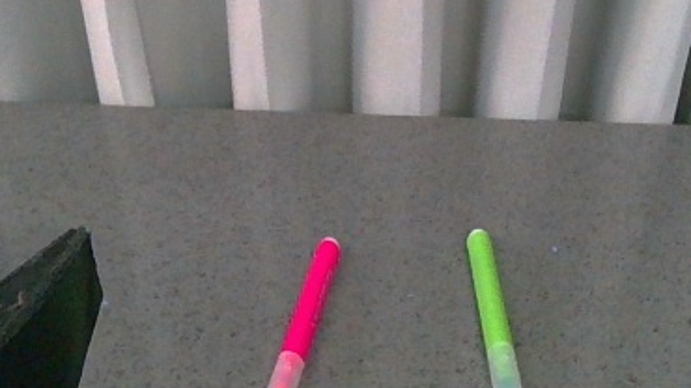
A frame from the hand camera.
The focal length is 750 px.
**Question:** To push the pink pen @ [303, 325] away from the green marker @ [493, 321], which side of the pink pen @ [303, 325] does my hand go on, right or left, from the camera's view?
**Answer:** Right.

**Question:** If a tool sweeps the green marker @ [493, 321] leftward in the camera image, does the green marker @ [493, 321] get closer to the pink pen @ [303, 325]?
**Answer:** Yes.

